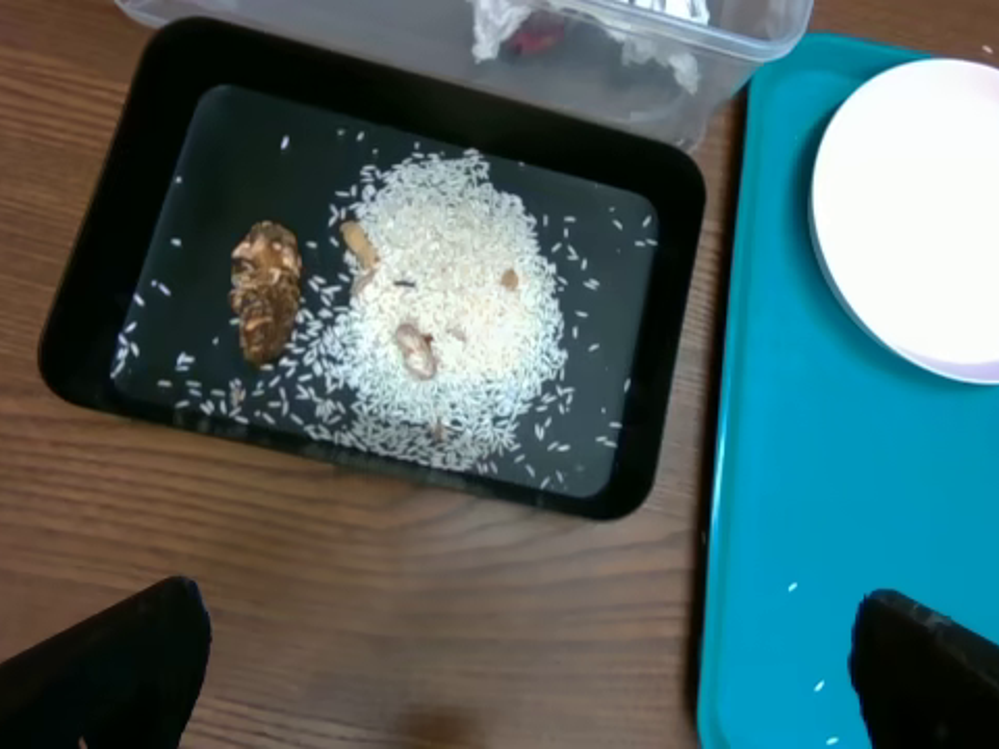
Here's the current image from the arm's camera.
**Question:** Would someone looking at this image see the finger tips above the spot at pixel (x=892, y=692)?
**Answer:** yes

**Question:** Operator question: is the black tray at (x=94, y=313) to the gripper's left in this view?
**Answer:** yes

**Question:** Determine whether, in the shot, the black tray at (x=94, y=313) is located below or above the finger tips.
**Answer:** above

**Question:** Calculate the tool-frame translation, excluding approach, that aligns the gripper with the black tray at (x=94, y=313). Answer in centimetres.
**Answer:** left: 19.9 centimetres, down: 3.6 centimetres

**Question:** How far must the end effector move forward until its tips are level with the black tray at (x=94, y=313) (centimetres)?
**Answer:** 21.4 centimetres

